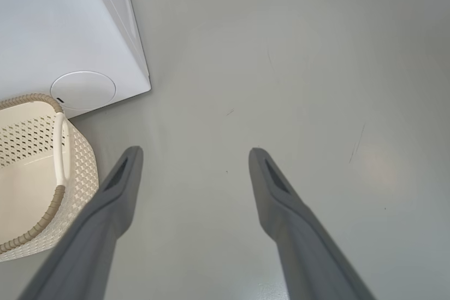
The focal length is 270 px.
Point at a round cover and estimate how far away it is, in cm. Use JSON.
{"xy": [82, 90], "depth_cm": 45.6}
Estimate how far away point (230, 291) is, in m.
0.341
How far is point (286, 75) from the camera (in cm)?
47.5
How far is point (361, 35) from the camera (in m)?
0.480
